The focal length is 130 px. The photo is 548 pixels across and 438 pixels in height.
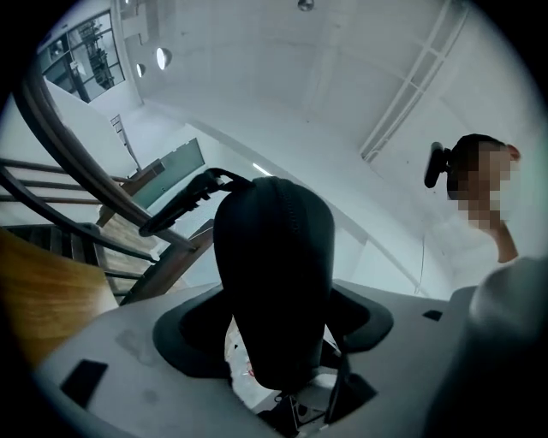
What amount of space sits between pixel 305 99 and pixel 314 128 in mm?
581

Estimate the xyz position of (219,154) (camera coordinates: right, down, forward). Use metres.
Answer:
(-1.645, -1.847, 3.331)

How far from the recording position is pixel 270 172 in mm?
1533

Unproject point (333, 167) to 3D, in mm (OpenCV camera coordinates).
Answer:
(732, -659, 1525)

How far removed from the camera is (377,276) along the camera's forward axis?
102.6cm

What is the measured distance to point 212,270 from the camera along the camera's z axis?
2.541 m

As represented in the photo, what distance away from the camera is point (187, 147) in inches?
96.54

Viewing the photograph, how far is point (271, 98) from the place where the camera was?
2064mm

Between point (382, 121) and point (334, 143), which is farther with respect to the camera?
point (334, 143)

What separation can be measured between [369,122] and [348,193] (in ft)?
4.163

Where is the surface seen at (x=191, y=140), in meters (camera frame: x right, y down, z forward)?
(-1.991, -1.816, 2.429)

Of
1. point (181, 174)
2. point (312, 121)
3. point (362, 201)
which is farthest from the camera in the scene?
point (181, 174)

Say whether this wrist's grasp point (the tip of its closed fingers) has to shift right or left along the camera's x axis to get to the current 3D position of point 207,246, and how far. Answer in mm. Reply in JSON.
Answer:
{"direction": "left", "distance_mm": 622}

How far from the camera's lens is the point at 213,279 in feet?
8.086

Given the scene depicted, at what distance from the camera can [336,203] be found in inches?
50.09

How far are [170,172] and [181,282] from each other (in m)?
2.517

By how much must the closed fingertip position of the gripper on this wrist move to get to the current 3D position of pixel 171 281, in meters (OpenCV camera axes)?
(-0.914, 0.491, 0.759)

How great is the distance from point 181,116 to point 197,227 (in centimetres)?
253.2

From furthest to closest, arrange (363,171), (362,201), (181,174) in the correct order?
1. (181,174)
2. (363,171)
3. (362,201)

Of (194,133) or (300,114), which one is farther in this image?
(194,133)

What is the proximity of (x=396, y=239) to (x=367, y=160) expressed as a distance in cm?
127.6

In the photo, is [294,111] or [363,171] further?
[294,111]

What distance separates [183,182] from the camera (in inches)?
115.69

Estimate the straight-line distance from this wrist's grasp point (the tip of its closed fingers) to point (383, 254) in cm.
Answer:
157.4

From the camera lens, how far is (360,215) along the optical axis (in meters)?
1.258

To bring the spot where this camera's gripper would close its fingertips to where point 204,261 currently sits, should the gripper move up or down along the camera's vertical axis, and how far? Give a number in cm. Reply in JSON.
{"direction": "down", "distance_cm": 91.7}

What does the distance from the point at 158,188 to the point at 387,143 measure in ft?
14.878
